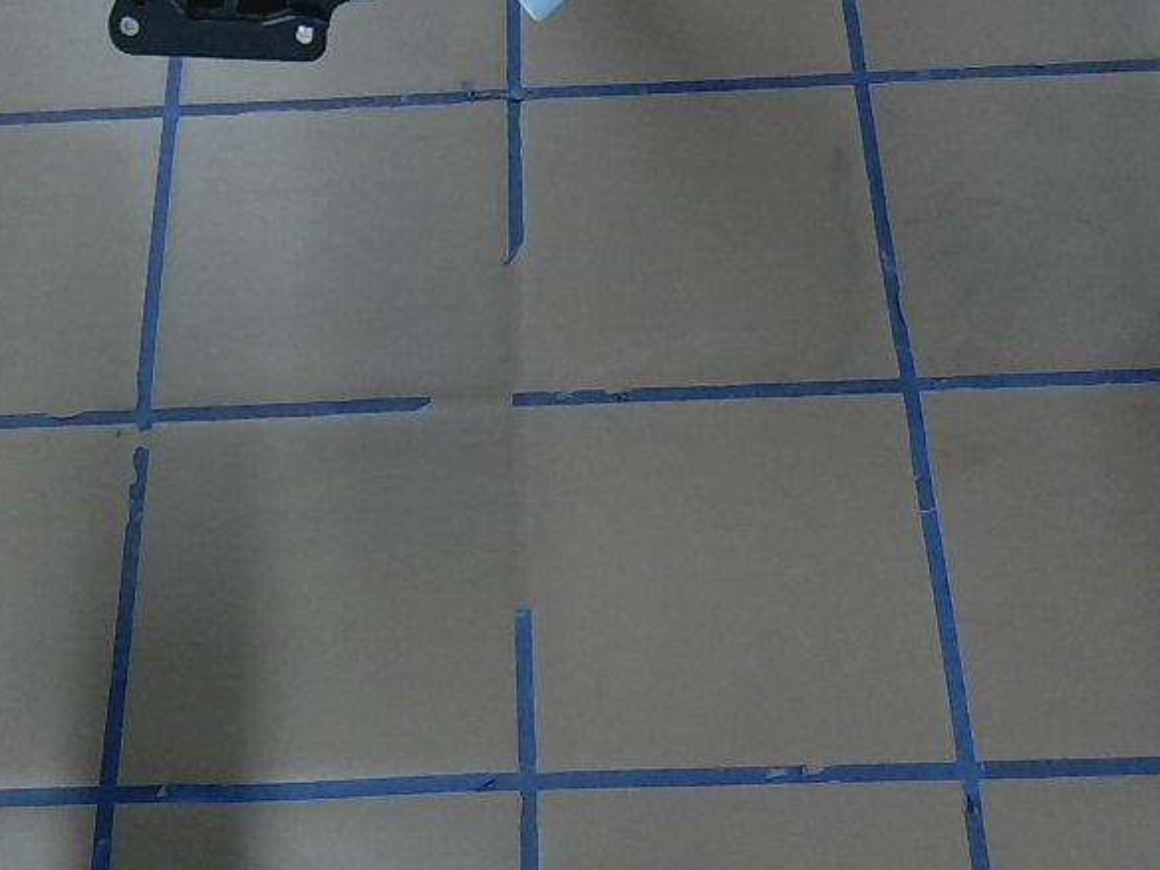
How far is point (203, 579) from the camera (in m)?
0.84
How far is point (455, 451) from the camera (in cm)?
87.0
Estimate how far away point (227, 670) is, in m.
0.82
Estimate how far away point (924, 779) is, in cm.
77.4
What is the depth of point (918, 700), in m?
0.80
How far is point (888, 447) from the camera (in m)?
0.86
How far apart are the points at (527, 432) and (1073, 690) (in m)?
0.35
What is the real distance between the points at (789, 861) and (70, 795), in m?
0.41
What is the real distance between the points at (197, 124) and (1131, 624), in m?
0.69
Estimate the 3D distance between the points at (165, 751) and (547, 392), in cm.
31.7
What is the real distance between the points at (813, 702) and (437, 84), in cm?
49.7
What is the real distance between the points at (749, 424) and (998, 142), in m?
0.28
